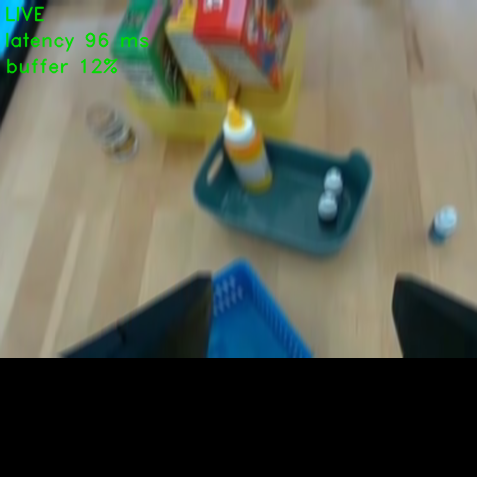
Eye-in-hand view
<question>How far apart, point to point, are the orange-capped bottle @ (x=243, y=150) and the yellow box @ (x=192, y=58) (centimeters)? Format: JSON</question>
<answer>{"estimate_cm": 12.0}</answer>
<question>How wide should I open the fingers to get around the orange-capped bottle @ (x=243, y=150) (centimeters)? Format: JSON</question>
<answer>{"estimate_cm": 3.4}</answer>
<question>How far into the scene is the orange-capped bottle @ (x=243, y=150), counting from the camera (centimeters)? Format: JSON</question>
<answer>{"estimate_cm": 37.7}</answer>
